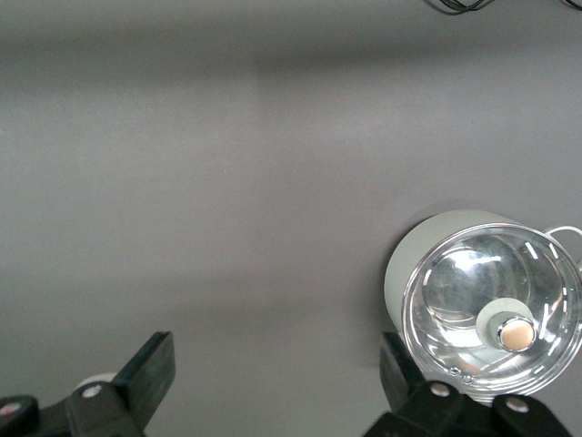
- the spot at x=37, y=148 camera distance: 596 millimetres
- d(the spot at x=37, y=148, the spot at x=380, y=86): 583 millimetres
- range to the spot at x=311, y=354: 623 millimetres
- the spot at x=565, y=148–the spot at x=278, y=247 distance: 483 millimetres
